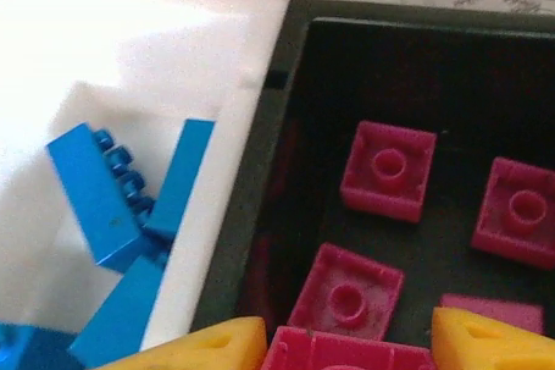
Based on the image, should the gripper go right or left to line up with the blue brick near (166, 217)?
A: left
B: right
A

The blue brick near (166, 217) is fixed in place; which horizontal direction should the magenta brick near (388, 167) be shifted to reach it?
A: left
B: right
A

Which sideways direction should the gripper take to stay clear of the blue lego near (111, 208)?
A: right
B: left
A

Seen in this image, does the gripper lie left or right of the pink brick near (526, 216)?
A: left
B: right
A

